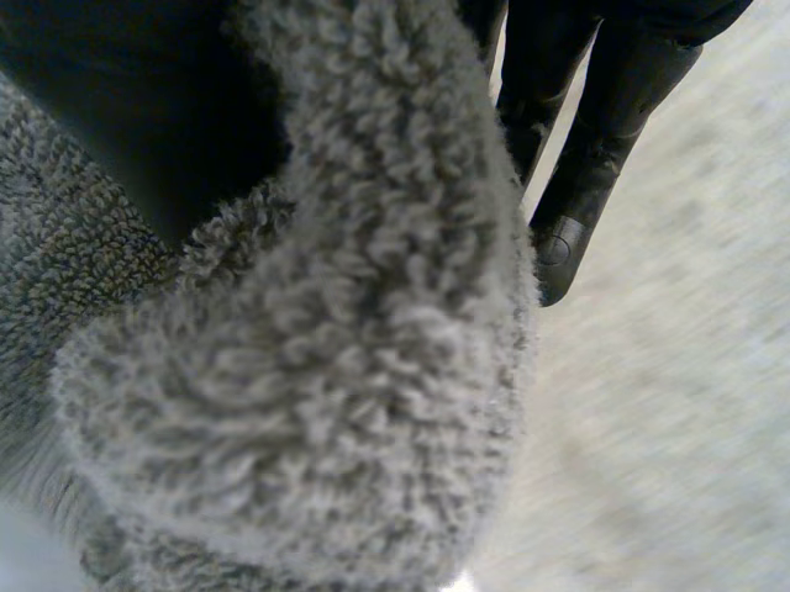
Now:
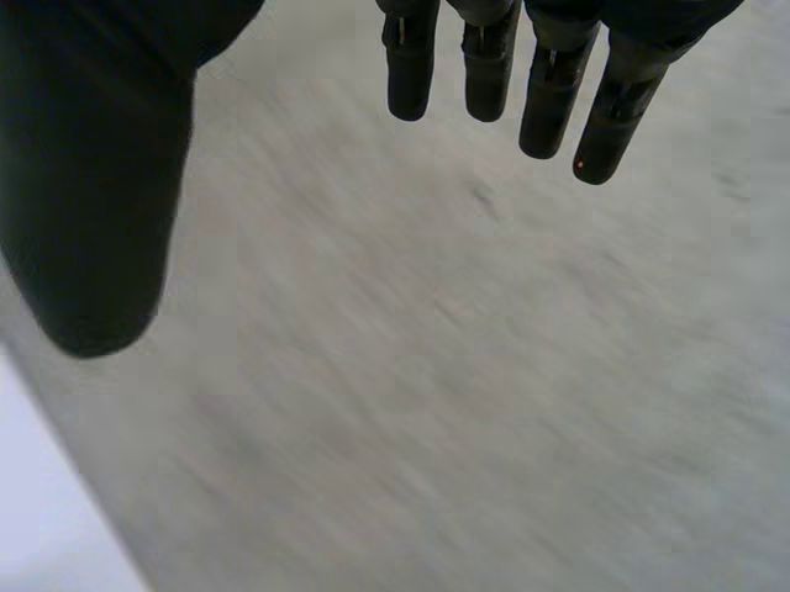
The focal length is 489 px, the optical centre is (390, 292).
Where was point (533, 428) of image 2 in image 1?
out of view
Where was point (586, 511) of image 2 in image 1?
out of view
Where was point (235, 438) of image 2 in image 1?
[628, 508]
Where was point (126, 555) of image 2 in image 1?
out of view
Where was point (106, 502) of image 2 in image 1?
[479, 573]
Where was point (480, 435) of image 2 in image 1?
out of view
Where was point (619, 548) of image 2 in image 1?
out of view
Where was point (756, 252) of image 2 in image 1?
out of view
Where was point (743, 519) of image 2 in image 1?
out of view
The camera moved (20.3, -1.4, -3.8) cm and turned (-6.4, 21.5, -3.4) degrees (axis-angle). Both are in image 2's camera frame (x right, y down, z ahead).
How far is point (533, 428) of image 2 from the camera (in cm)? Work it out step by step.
Match in image 1: out of view, so can't triangulate
Depth by eye: about 56.7 cm
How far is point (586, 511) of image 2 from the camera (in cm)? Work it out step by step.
Match in image 1: out of view, so can't triangulate
Depth by eye: about 55.7 cm
